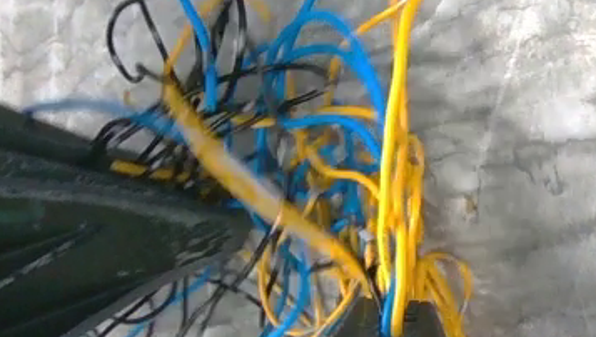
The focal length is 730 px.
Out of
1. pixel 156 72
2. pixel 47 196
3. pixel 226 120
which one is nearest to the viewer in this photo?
pixel 47 196

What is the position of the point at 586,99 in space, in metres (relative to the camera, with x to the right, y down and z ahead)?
(0.059, -0.014, 0.141)

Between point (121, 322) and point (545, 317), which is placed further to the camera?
point (121, 322)

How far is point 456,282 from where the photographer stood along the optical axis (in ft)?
0.547

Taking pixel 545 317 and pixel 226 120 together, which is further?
pixel 226 120

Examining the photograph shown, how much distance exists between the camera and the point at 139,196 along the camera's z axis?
0.178m

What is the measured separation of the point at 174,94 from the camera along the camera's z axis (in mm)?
194

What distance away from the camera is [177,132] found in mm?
190

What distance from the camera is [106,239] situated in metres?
0.180

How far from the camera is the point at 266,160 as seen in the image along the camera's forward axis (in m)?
0.184

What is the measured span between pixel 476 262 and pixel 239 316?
0.080m

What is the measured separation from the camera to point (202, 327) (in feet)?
0.739

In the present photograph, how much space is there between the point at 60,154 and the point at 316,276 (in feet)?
0.219

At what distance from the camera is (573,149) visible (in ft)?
0.474

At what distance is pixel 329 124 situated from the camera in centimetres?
17.7

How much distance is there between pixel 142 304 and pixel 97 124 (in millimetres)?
58

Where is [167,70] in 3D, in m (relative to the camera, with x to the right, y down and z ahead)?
(-0.033, -0.025, 0.200)

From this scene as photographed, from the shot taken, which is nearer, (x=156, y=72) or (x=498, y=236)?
(x=498, y=236)

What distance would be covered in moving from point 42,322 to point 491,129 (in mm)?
116

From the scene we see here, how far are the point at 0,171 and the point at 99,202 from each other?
21 millimetres

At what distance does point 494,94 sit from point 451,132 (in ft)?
0.045

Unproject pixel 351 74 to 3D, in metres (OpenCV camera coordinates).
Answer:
(0.013, -0.022, 0.175)

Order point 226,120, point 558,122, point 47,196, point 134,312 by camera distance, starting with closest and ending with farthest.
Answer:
point 558,122 < point 47,196 < point 226,120 < point 134,312
